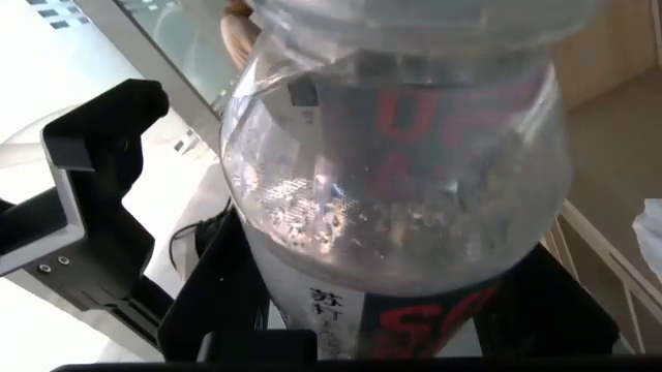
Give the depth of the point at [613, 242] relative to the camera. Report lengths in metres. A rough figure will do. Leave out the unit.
0.54
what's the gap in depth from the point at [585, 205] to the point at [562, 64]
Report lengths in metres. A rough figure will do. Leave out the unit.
0.10
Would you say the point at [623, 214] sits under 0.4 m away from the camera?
Nope.
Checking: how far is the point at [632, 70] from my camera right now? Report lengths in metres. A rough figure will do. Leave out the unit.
0.73
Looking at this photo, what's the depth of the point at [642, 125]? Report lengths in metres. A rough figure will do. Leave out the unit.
0.67
